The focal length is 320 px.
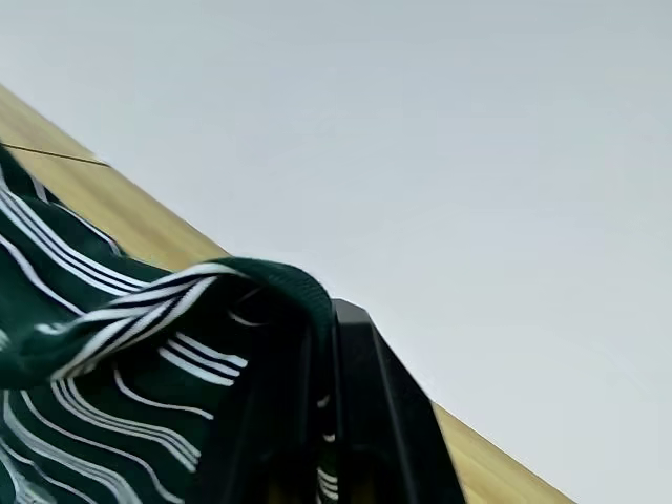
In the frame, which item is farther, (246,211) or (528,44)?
(246,211)

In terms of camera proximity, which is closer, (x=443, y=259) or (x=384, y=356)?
(x=384, y=356)

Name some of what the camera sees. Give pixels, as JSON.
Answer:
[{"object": "T-shirt", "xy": [126, 347]}]

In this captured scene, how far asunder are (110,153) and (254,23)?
1.249ft

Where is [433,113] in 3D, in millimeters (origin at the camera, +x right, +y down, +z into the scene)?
(117, -187, 383)

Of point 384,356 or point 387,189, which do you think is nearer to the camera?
point 384,356

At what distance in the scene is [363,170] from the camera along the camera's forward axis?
43.4 centimetres

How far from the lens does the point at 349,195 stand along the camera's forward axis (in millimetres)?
452

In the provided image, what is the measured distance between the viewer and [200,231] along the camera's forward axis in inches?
22.76

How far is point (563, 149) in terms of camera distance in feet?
1.09

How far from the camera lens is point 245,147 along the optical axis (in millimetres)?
510

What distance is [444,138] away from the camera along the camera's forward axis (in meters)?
0.38

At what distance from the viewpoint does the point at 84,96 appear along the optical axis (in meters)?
0.61

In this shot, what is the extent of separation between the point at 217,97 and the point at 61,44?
1.278 ft

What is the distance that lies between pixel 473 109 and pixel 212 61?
0.41 metres

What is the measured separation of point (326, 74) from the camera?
433 millimetres

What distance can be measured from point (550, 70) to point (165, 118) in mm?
573

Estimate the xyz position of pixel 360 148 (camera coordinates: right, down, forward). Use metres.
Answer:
(0.034, -0.164, 0.430)
